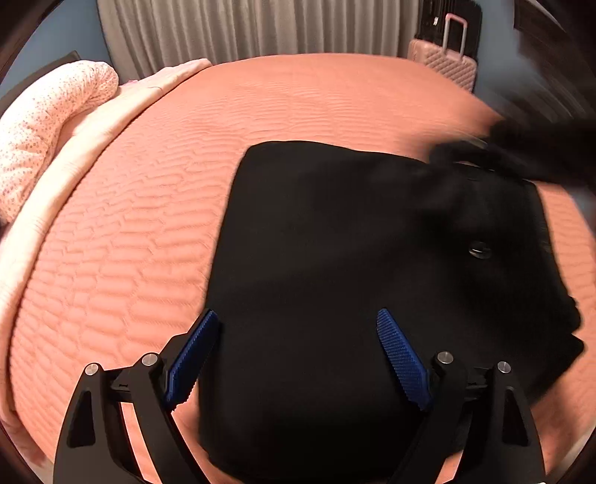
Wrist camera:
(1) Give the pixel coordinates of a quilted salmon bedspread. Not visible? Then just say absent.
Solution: column 149, row 223
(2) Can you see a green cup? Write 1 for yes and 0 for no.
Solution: 0
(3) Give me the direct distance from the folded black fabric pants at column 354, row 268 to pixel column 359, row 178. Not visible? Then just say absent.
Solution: 10.5 centimeters
